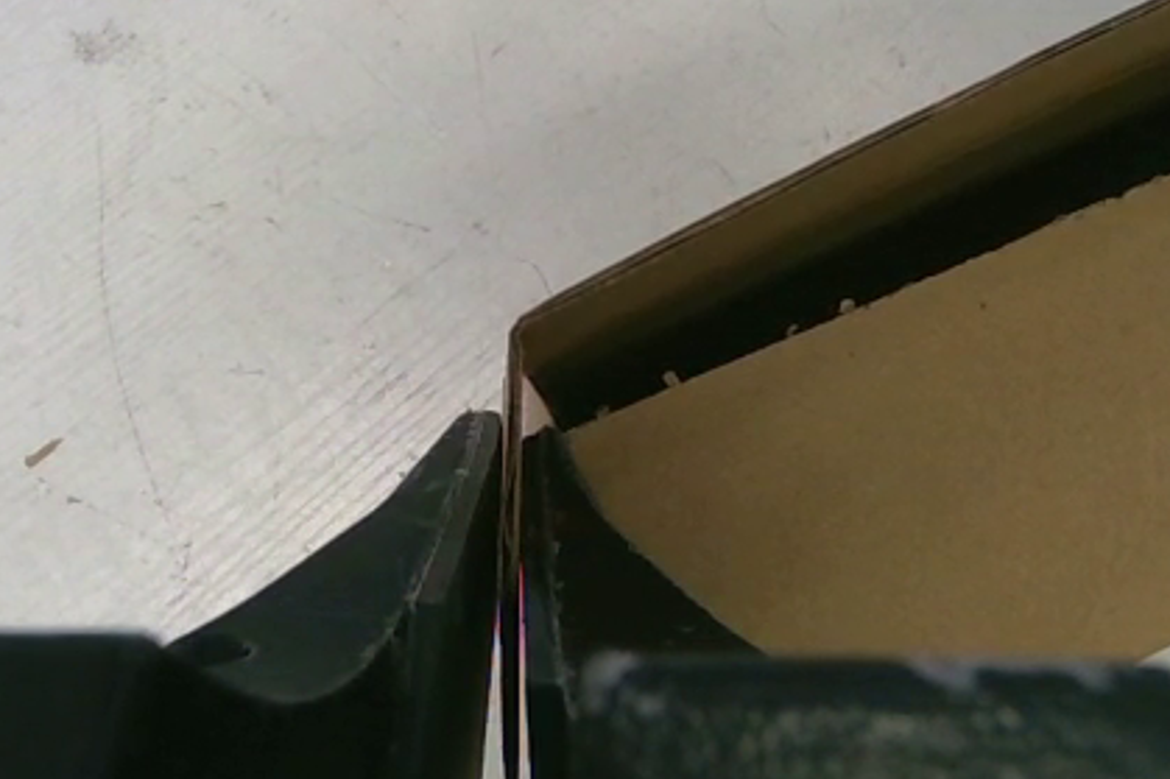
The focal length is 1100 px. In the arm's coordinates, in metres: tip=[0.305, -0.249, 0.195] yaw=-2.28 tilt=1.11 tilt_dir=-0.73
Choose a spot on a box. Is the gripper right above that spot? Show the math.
Box: at (1065, 367)
Going straight down, the gripper lands at: (503, 513)
Offset right in the image ≈ 0.071 m
Offset up in the image ≈ 0.011 m
Image right, in the arm's axes = (cos(yaw), sin(yaw)) = (cos(-2.28), sin(-2.28)) = (-0.651, -0.759)
Image up, in the arm's axes = (-sin(yaw), cos(yaw)) = (0.759, -0.651)
Move = offset right * image right + offset up * image up = 0.071 * (-0.651, -0.759) + 0.011 * (0.759, -0.651) = (-0.038, -0.061) m
Target = tip + move = (0.305, -0.249) + (-0.038, -0.061) = (0.267, -0.310) m
Length of the move = sqrt((-0.038)^2 + (-0.061)^2) = 0.072 m
Lined up (within 0.02 m)? 0.072 >= 0.02, so no
